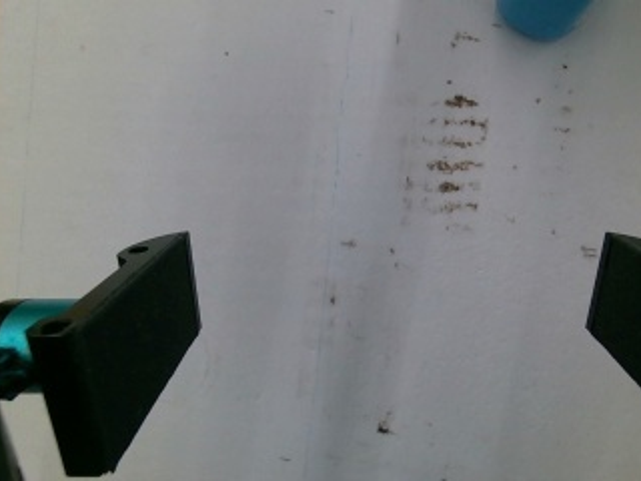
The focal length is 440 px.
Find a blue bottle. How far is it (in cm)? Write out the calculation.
Position in the image: (543, 19)
Edge pixels: (505, 21), (577, 21)
Span in the image = 577 - 505 = 72 px
Physical span ≈ 3.3 cm
Distance = focal length * physical span / span in the image = 440 * 3.3 / 72 = 20.2 cm
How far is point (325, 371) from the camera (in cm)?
23.6
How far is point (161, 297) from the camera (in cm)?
8.6
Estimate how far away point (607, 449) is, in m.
0.225
